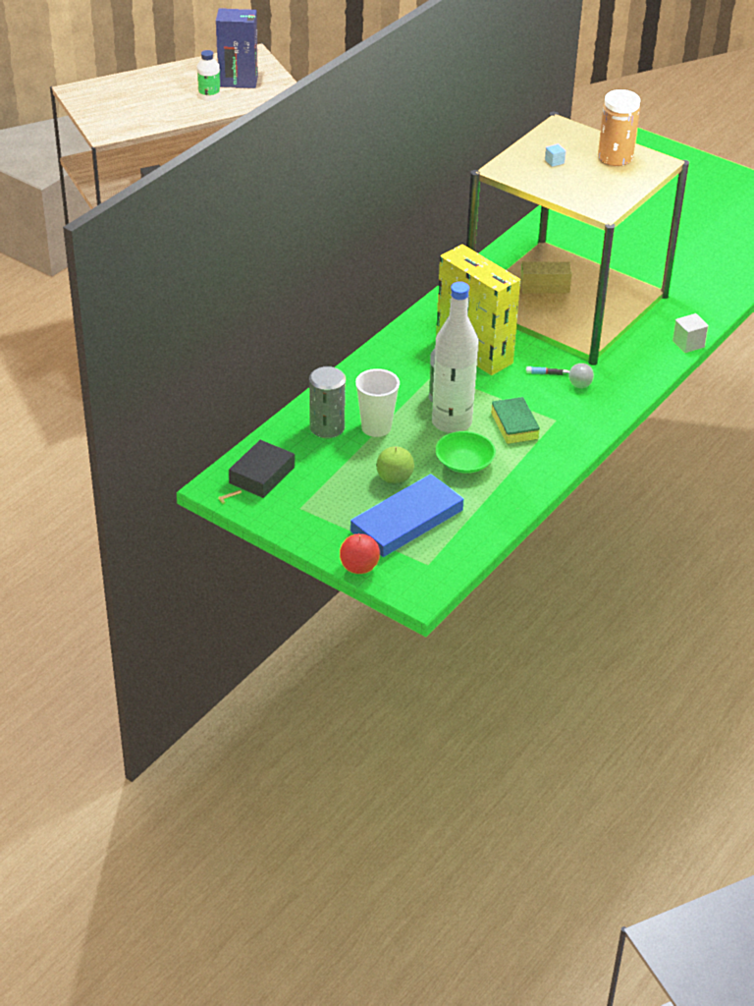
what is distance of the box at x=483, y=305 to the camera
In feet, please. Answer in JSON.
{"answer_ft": 11.1}
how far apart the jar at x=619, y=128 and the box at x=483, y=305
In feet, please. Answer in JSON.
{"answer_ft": 1.4}
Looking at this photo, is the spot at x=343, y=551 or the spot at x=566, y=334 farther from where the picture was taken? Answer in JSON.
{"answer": "spot at x=566, y=334"}
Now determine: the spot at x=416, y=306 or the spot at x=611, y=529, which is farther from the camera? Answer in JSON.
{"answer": "spot at x=611, y=529"}
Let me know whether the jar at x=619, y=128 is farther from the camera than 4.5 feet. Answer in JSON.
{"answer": true}
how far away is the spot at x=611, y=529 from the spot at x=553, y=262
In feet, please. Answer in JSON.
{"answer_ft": 3.5}
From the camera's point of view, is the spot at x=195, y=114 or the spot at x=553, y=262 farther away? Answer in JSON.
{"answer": "spot at x=195, y=114"}
